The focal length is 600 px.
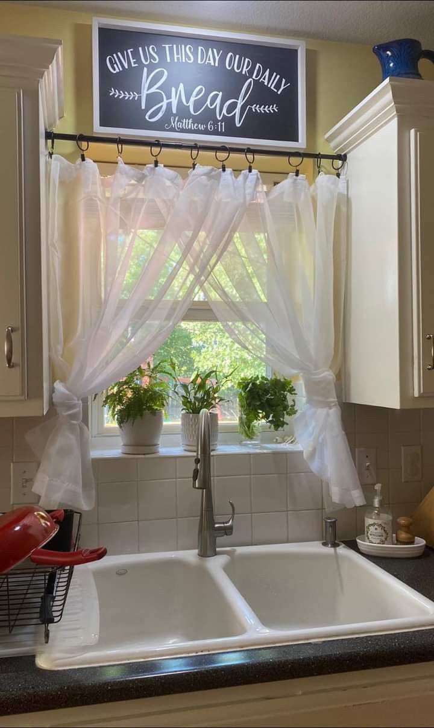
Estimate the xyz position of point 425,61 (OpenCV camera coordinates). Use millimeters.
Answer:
(741, -1074, 2137)

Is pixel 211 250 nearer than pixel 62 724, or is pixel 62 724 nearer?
pixel 62 724

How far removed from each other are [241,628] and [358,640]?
0.86 feet

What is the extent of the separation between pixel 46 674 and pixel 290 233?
1.40 meters

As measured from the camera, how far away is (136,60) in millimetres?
1877

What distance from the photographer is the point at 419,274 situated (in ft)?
5.51

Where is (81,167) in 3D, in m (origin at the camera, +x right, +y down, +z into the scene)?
(-0.40, -0.58, 1.77)

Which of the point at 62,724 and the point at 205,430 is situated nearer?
the point at 62,724

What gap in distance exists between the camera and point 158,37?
1893 millimetres

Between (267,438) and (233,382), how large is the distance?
9.1 inches

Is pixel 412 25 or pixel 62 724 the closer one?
pixel 62 724

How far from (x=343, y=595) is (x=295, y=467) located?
41 centimetres

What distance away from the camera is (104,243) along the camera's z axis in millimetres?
1766

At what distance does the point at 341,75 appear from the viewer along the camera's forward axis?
2072 mm

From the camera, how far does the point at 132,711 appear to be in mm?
1147

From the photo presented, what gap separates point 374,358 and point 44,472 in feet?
3.33

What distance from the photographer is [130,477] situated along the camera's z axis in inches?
72.9

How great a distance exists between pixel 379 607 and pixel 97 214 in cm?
137

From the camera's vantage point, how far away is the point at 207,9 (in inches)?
74.3

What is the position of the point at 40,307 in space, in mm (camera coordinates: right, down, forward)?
(-441, -140, 1503)

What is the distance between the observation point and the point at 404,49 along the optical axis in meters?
1.75
